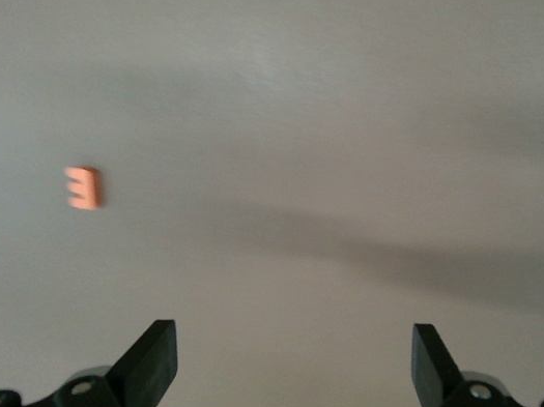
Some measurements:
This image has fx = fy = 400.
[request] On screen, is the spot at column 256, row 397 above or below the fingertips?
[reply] Below.
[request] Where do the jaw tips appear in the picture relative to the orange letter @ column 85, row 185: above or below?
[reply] Below.
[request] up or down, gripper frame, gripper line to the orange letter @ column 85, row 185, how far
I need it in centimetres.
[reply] Up 5.4 centimeters.
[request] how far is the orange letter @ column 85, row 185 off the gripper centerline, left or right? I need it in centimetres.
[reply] Left 16.7 centimeters.
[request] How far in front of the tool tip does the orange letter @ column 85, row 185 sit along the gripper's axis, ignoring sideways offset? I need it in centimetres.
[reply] ~14.2 centimeters.
